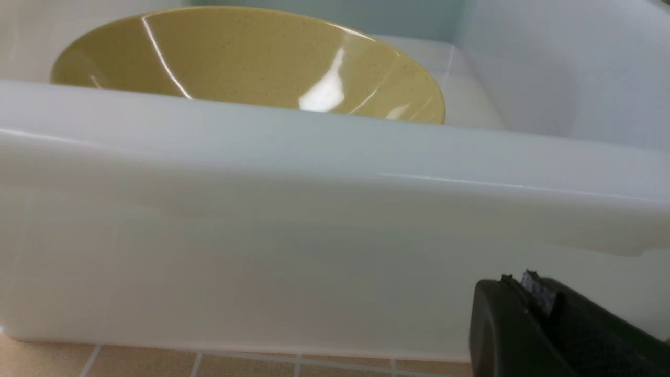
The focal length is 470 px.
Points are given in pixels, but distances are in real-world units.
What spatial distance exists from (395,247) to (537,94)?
32.0cm

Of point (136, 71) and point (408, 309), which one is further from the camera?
point (136, 71)

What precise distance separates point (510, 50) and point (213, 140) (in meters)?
0.43

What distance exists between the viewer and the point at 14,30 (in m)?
0.25

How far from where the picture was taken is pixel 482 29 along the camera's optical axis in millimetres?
542

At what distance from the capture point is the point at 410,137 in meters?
0.14

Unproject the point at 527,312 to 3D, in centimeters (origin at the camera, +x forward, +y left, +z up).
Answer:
(9.7, -3.9, -2.4)

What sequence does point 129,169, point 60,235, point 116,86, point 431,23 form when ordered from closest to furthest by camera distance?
point 129,169
point 60,235
point 116,86
point 431,23

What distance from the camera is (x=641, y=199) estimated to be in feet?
0.44

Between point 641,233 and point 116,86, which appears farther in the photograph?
point 116,86

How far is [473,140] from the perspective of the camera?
0.463ft

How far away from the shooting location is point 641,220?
13.6 centimetres

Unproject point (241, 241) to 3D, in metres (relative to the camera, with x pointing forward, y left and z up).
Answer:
(0.158, 0.032, -0.016)

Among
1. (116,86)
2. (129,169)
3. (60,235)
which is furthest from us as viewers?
(116,86)

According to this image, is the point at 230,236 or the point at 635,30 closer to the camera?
the point at 230,236

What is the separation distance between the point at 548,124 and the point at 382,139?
12.23 inches

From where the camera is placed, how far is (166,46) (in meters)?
0.34

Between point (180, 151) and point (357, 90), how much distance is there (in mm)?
255

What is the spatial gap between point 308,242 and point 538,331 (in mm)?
83

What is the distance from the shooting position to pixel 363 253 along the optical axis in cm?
16.4

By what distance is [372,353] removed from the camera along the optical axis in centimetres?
24.2

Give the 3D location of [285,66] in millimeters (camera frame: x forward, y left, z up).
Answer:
(376, 41, 101)

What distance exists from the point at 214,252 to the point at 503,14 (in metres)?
0.45
